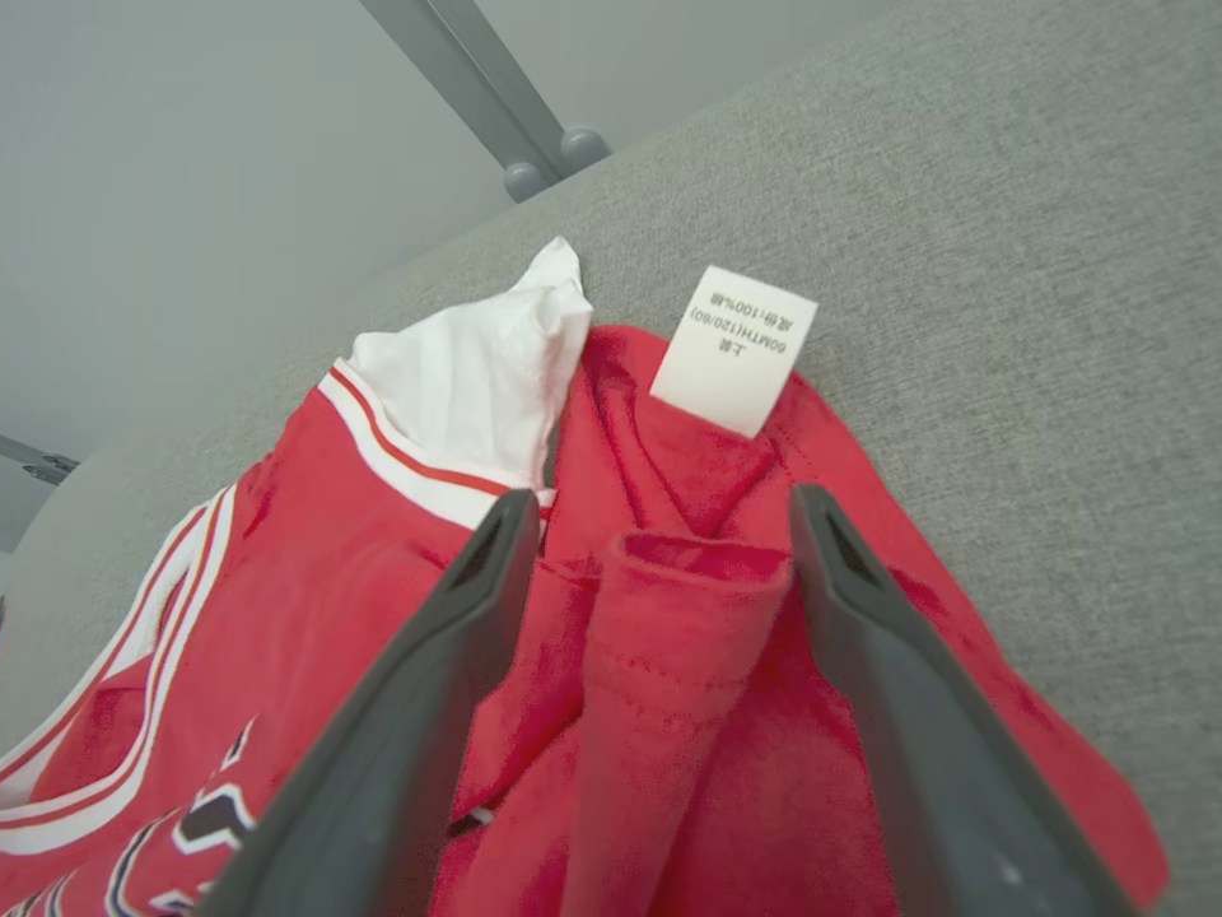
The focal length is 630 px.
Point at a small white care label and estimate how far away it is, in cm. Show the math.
Position in the image: (746, 322)
Opposite edges: (704, 417), (762, 283)
Size in pixels = √((762 − 704)² + (417 − 283)²) = 146 px
Real size ≈ 3.2 cm
Distance = focal length × real size / size in pixels = 630 × 3.2 / 146 = 13.8 cm
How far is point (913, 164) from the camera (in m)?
0.18
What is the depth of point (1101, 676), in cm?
10.7
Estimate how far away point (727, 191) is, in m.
0.22
